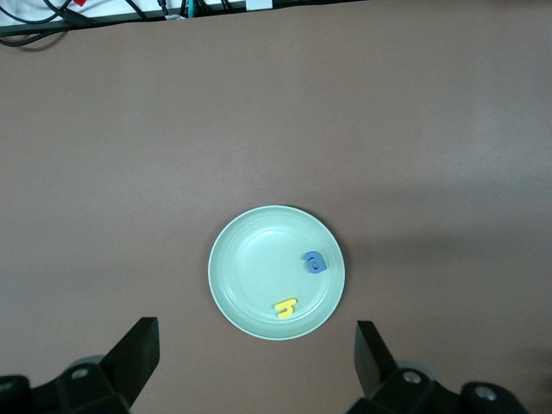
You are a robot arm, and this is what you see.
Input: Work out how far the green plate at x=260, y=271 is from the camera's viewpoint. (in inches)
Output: 20.1 in
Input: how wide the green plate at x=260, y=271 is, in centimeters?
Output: 19.9 cm
